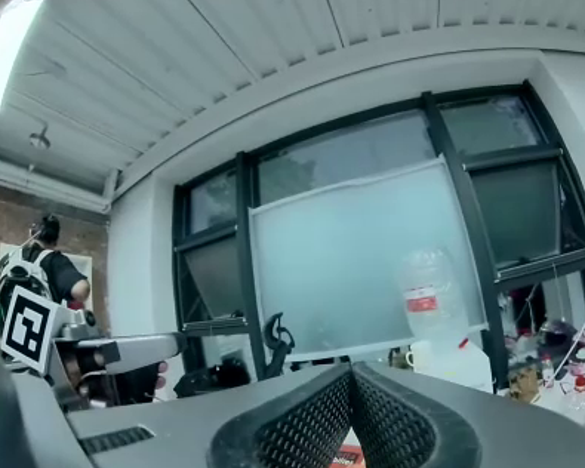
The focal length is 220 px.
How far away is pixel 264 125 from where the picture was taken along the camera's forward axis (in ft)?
5.86

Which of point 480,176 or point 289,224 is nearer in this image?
point 480,176

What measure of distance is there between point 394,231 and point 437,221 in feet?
1.00

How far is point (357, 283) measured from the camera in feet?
4.71

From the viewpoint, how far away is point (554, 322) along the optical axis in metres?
0.82

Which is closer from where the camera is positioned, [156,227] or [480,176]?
[480,176]

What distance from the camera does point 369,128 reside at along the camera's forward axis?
1.68 meters

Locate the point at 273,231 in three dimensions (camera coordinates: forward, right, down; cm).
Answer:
(181.5, -15.2, -1.8)

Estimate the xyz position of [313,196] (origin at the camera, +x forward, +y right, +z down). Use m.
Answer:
(1.717, 0.151, -0.289)

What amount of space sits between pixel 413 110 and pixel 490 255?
1291 millimetres

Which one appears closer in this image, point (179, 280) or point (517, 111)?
point (517, 111)

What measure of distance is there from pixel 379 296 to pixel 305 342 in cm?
63.7

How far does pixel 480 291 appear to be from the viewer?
100.6 cm

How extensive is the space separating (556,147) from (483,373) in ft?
5.47

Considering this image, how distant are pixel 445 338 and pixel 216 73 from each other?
7.257 feet

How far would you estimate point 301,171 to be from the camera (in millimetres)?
1885

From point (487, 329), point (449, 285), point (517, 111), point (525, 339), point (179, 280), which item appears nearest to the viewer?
point (449, 285)

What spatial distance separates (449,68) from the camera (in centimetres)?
114.8

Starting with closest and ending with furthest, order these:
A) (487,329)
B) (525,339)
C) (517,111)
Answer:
(487,329) < (525,339) < (517,111)

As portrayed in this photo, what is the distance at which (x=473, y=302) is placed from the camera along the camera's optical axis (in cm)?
105.4

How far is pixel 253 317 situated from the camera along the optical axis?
166.5 centimetres

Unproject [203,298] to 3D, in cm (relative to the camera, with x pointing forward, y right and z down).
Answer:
(218.1, -88.4, 60.6)

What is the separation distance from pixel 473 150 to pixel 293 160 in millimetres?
1450
